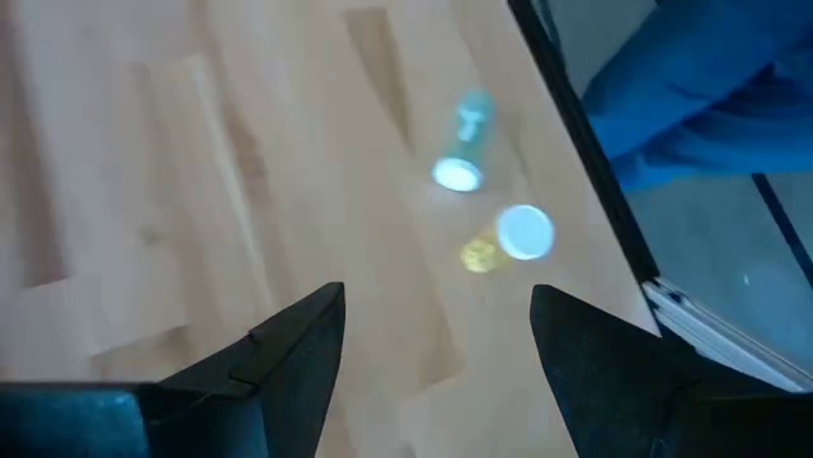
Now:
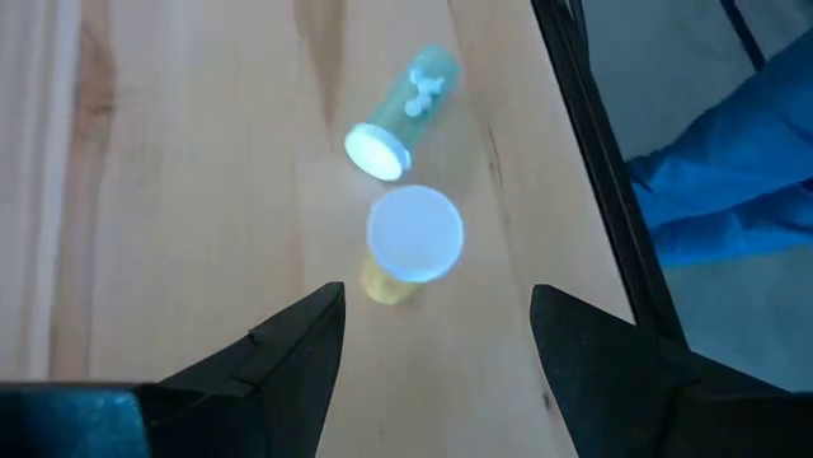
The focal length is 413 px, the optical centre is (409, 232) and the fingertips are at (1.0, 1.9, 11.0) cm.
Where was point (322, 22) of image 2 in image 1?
[389, 89]
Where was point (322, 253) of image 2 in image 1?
[434, 248]
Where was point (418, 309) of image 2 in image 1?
[504, 275]
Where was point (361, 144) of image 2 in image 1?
[446, 172]
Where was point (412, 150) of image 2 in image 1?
[480, 170]
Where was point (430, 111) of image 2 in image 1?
[477, 134]
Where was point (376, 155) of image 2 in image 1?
[462, 179]
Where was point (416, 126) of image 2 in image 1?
[472, 147]
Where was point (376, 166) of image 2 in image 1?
[459, 184]
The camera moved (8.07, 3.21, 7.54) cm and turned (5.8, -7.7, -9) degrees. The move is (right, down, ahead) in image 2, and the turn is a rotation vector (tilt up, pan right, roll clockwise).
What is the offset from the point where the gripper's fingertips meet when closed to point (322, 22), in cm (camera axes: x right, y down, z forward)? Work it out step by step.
Match in image 1: (389, 89)
Lens distortion: small
Corrected for the turn = (389, 89) rotated by (-5.8, 7.7, 9) degrees = (463, 137)
Parallax in x = 463 − 322 = 141 px
Pixels from centre = 463 − 409 = 54 px
Depth = (focal length × move right − pixels from centre × move ahead) ÷ parallax = (413 × 8.07 − 54 × 7.54) ÷ 141 = (3332.91 − 407.16) ÷ 141 = 2925.75 ÷ 141 = 20.8 cm
Right of the camera = (x − centre x) × depth ÷ focal length = (322 − 409) × 20.8 ÷ 413 = -4.4 cm
Down from the camera = (y − centre y) × depth ÷ focal length = (22 − 232) × 20.8 ÷ 413 = -10.6 cm
From the fingertips = (right, down, depth) − fingertips = (-4.4, -10.6, 20.8) − (1.0, 1.9, 11.0) = (-5.4, -12.5, 9.8) cm
If I closed now, would that point be between the fingertips? no
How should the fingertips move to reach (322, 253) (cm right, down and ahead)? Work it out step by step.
Match in image 1: (434, 248)
Lens distortion: small
Corrected for the turn = (434, 248) rotated by (-5.8, 7.7, 9) degrees = (485, 299)
Parallax in x = 485 − 322 = 163 px
Pixels from centre = 485 − 409 = 76 px
Depth = (focal length × move right − pixels from centre × move ahead) ÷ parallax = (413 × 8.07 − 76 × 7.54) ÷ 163 = (3332.91 − 573.04) ÷ 163 = 2759.87 ÷ 163 = 16.9 cm
Right of the camera = (x − centre x) × depth ÷ focal length = (322 − 409) × 16.9 ÷ 413 = -3.6 cm
Down from the camera = (y − centre y) × depth ÷ focal length = (253 − 232) × 16.9 ÷ 413 = 0.9 cm
From the fingertips = (right, down, depth) − fingertips = (-3.6, 0.9, 16.9) − (1.0, 1.9, 11.0) = (-4.6, -1.0, 5.9) cm
If I closed now, would that point be between the fingertips? no
